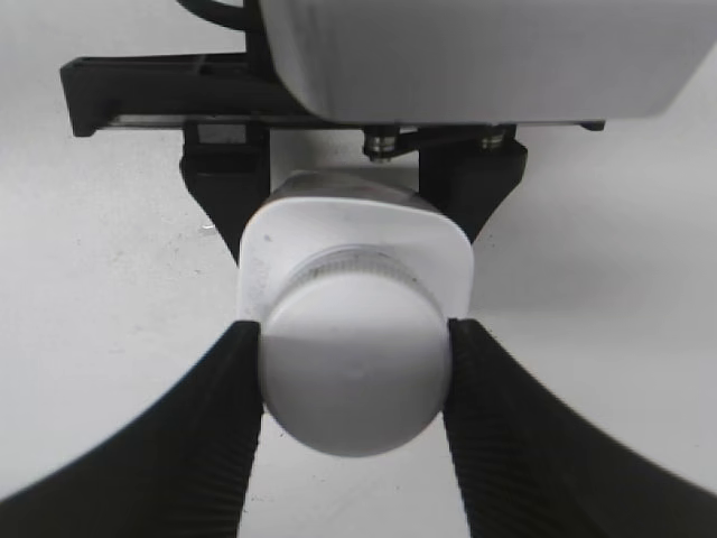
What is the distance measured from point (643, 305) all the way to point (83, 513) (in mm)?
225

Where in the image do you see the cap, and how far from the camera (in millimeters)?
(355, 376), 106 millimeters

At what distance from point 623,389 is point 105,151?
233 millimetres

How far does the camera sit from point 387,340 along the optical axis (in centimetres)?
10.5

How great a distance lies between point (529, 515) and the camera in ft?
0.230

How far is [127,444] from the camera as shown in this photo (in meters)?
0.075

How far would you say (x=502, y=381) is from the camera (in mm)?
90

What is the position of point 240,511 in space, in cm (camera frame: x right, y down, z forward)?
(-2.2, 4.9, 10.3)

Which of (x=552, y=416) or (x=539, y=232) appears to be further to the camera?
(x=539, y=232)

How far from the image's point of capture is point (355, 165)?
0.708ft

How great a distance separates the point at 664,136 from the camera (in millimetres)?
216

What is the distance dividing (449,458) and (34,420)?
0.177 meters

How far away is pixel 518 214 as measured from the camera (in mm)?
222

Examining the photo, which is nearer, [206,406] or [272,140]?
[206,406]

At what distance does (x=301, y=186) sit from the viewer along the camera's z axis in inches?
5.85

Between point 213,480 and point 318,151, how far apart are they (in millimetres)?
149

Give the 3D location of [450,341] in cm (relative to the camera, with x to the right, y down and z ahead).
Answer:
(1.8, 1.9, 11.0)

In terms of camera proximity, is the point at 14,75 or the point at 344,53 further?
the point at 14,75
